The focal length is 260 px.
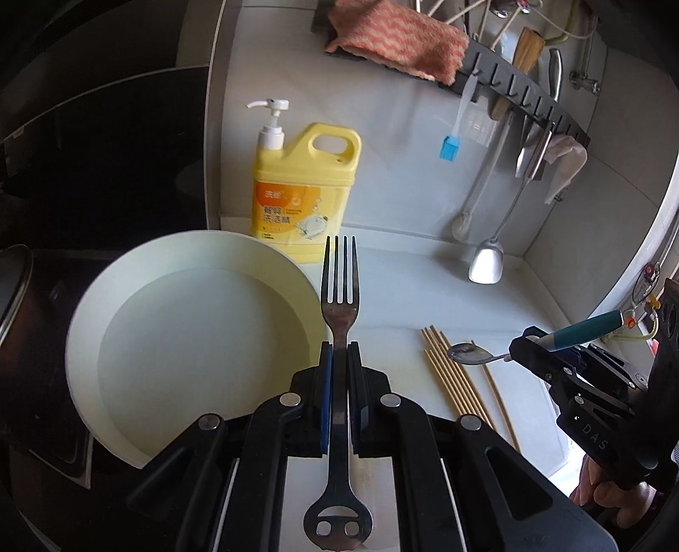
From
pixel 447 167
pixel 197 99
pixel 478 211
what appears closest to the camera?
pixel 197 99

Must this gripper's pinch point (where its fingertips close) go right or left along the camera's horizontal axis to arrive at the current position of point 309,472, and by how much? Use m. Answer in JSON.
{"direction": "left", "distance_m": 0.029}

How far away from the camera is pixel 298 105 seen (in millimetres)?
313

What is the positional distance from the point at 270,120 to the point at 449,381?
396mm

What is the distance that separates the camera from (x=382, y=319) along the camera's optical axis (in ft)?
1.219

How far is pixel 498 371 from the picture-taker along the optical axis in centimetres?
32.5

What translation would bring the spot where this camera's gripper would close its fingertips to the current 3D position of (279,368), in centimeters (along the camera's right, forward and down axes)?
(-6.2, 13.0, 5.4)

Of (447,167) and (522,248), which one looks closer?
(447,167)

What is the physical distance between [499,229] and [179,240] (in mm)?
558

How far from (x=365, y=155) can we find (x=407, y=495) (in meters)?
0.428

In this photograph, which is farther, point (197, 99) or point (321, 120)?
point (321, 120)

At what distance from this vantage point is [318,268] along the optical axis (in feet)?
1.387

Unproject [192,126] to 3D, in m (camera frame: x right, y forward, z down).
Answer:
(-0.180, 0.240, -0.194)

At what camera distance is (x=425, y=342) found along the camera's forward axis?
13.49 inches

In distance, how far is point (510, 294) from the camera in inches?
19.95

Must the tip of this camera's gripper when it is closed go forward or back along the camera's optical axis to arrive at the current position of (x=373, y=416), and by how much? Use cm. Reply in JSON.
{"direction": "back", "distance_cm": 5.9}

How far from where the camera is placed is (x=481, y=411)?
26.6 cm

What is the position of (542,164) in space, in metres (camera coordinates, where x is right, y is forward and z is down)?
(0.409, 0.364, -0.240)

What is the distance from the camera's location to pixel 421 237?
50.3 cm

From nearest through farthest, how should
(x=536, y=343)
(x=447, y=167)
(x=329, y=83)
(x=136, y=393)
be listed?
(x=536, y=343), (x=136, y=393), (x=329, y=83), (x=447, y=167)

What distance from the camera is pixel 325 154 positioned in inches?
12.34

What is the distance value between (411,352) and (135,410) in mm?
334

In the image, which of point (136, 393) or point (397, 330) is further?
point (397, 330)

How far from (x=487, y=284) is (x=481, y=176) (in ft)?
0.757

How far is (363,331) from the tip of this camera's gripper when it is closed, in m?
0.209

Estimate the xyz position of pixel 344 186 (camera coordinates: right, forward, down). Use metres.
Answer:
(0.008, 0.336, -0.133)

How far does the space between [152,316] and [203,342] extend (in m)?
0.080
